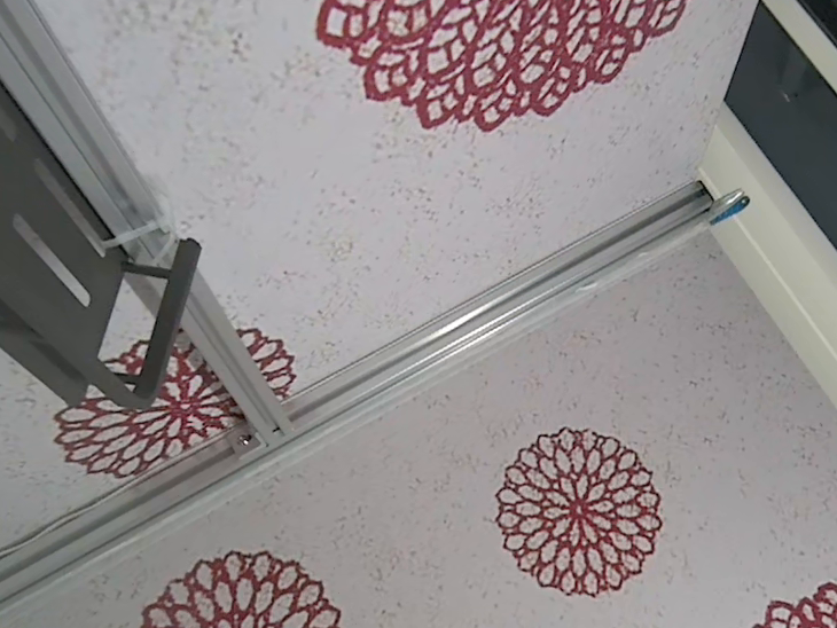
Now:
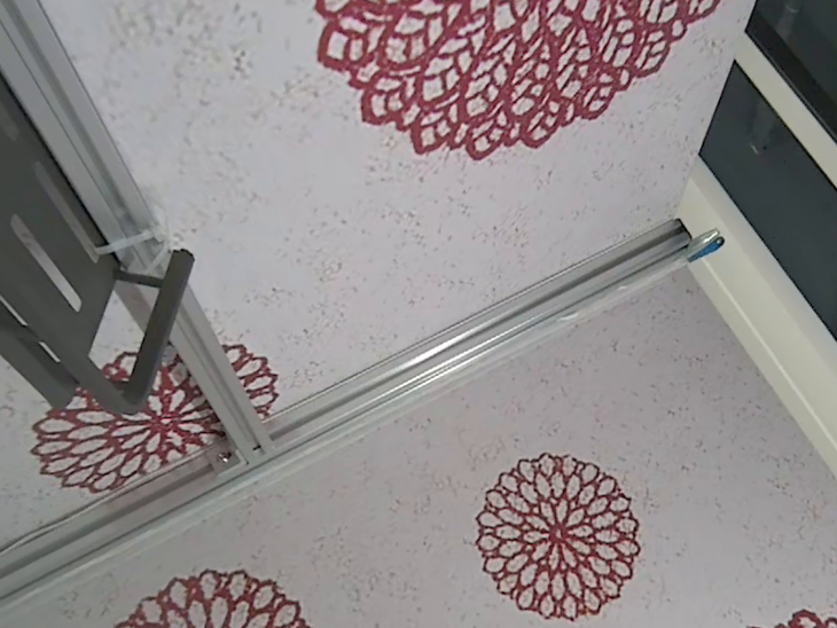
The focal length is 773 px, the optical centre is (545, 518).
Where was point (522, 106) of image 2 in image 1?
[531, 73]
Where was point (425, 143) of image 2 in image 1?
[433, 117]
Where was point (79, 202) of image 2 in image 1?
[82, 196]
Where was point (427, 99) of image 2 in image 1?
[431, 71]
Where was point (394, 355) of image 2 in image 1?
[411, 332]
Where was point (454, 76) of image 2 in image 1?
[459, 46]
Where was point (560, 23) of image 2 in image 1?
out of view
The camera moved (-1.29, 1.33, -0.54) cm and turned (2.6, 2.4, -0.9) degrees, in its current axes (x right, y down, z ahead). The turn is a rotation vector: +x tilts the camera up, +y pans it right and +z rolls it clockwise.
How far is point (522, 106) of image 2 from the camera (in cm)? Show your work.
Same point in image 1: (531, 73)
Lens distortion: small, but non-square pixels can throw off triangulation
Depth ≈ 61.0 cm
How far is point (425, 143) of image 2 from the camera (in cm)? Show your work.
Same point in image 1: (433, 117)
Lens distortion: small, but non-square pixels can throw off triangulation
Depth ≈ 58.7 cm
